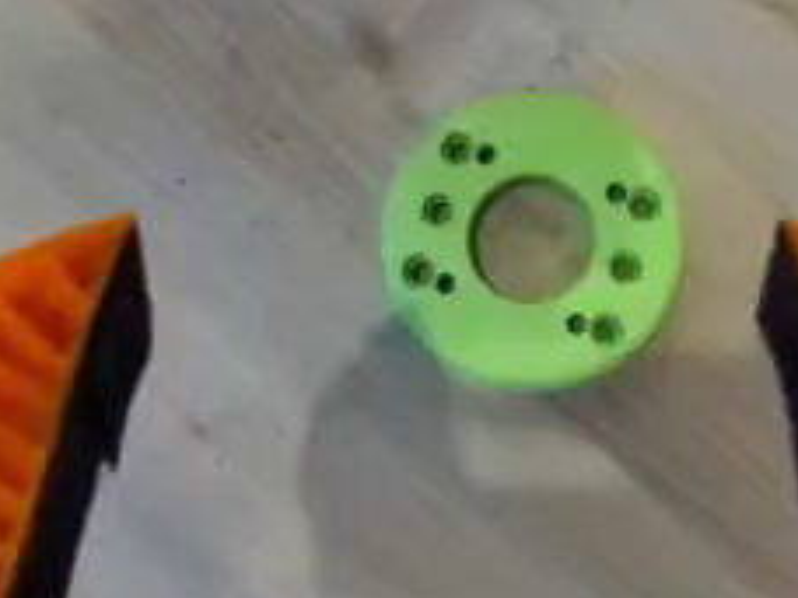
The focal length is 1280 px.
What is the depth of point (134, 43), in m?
0.42
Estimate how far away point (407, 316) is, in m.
0.38
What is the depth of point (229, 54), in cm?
41.4
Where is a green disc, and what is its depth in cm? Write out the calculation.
Location: (530, 344)
Opposite edges: (383, 243), (680, 243)
Span in the image = 680 - 383 = 297 px
Actual span ≈ 8.7 cm
Distance from the camera = focal length * actual span / span in the image = 1280 * 8.7 / 297 = 37.5 cm
